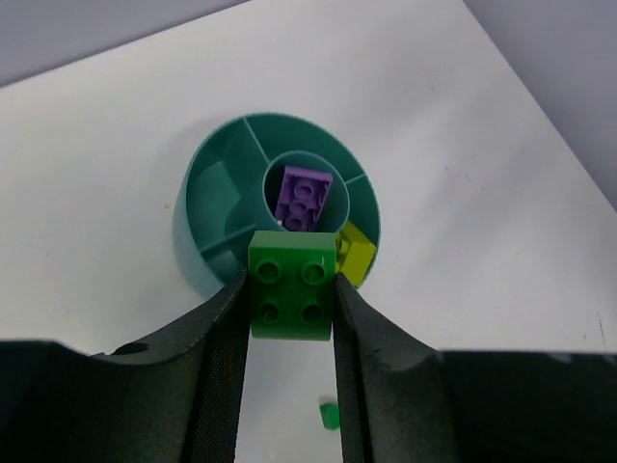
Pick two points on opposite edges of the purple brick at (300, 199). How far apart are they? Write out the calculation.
True span ≈ 3.0 cm
Edges: (280, 195), (323, 204)
Apparent span = √((323 − 280)² + (204 − 195)²) = 44 px
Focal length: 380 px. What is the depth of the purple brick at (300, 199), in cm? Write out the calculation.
Distance from the camera = focal length × true span ÷ apparent span = 380 × 3.0 ÷ 44 = 25.9 cm
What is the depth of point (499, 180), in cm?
53.0
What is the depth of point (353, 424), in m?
0.079
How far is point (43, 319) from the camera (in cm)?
25.9
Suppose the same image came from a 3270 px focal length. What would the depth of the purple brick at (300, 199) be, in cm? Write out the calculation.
Distance from the camera = focal length × true span ÷ apparent span = 3270 × 3.0 ÷ 44 = 223.0 cm
